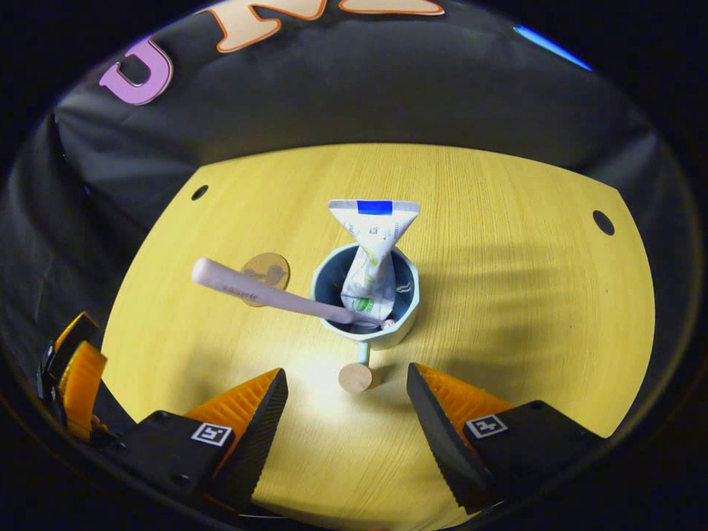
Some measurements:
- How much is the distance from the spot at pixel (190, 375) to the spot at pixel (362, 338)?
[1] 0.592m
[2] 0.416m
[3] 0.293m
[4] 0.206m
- 3
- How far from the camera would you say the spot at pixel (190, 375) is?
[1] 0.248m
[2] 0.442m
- 1
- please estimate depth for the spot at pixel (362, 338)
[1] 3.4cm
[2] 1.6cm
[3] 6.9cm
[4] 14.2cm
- 4
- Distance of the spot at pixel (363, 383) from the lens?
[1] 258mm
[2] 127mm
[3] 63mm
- 2
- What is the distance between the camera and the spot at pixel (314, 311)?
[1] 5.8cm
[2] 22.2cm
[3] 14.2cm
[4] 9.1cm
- 3
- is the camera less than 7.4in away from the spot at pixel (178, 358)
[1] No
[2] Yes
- 1
